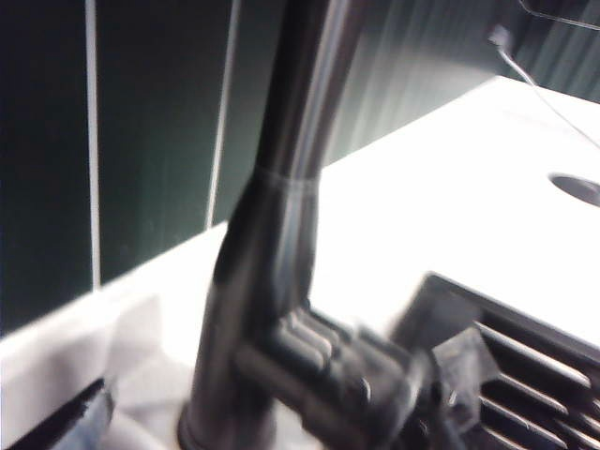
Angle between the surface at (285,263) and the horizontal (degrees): 81
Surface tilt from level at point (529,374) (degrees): 89
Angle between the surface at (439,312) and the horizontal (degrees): 3
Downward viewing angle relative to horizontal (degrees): 29
